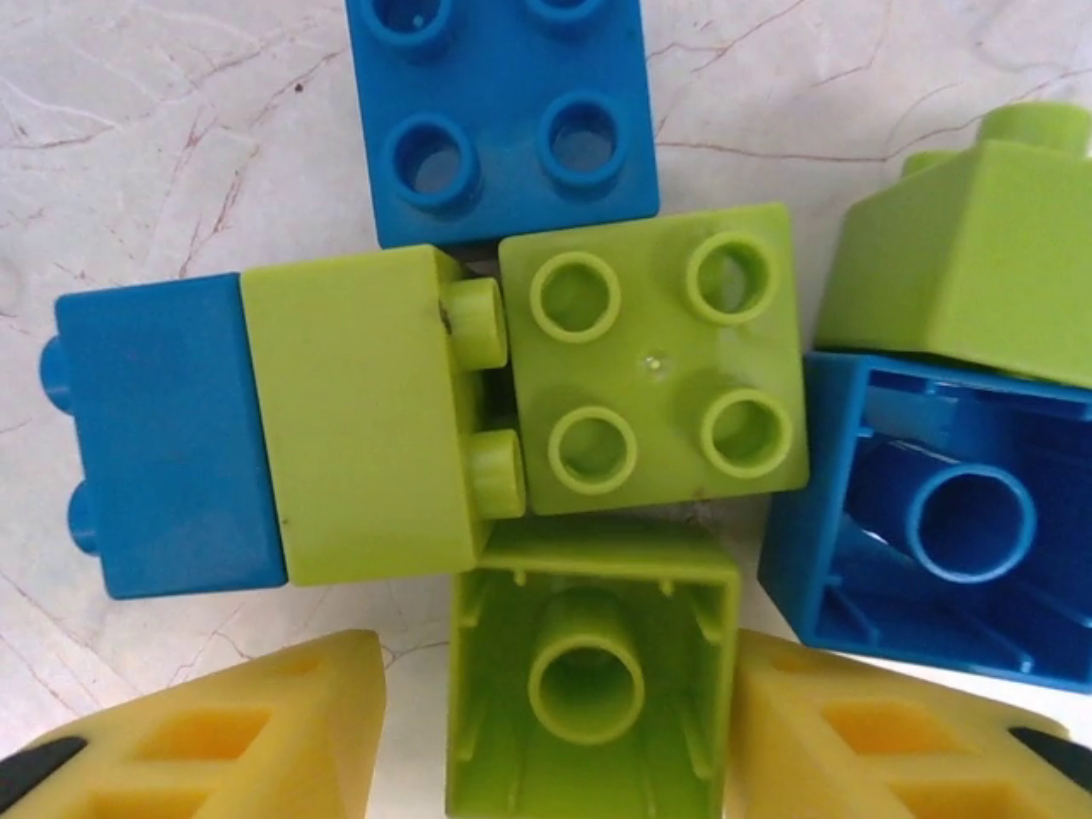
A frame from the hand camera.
Counting items across the picture from one side, which side, left or right, should you count from for the lime green lego at (372, 348) to be counted before the blue lego at (930, 546)? Left.
If a printed copy of the photo were rotated by 180 degrees twice, where would the blue lego at (930, 546) be, left or right? Right.
